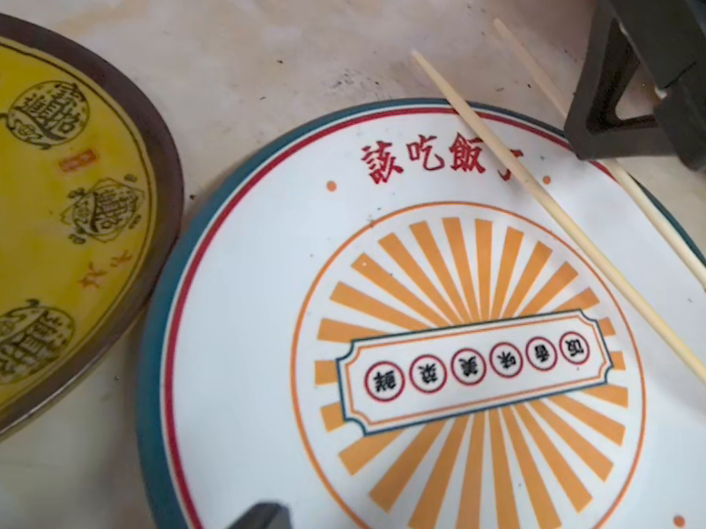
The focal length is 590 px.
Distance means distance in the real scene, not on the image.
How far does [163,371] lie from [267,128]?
0.106 metres

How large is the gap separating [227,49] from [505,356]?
166mm

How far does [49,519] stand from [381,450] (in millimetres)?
78

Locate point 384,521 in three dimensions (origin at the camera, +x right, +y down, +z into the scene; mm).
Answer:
(11, 66, 179)

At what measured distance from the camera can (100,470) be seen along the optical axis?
18.8 cm

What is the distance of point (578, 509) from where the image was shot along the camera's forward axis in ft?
0.603

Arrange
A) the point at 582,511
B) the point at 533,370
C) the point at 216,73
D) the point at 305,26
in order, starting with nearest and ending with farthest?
the point at 582,511 → the point at 533,370 → the point at 216,73 → the point at 305,26

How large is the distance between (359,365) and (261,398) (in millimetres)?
29

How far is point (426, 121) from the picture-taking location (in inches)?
9.47

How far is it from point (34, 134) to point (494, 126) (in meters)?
0.157

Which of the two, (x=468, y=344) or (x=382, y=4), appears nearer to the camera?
(x=468, y=344)

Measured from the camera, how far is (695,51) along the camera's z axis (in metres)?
0.125

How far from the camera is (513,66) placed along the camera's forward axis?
297 mm

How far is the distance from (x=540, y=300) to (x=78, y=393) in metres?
0.143

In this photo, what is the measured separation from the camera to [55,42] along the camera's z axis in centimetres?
23.5

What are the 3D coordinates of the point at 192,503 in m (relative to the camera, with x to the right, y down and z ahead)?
(-0.033, 0.051, 0.165)

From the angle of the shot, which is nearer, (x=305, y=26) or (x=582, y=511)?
(x=582, y=511)

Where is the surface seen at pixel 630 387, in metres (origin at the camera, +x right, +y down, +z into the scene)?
(0.101, 0.044, 0.206)

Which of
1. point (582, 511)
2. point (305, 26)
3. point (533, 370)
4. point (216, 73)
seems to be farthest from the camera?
point (305, 26)

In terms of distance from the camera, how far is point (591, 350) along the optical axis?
0.213 metres

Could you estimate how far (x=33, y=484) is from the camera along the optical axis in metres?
0.185

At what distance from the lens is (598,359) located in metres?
0.211

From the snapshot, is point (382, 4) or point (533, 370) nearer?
point (533, 370)
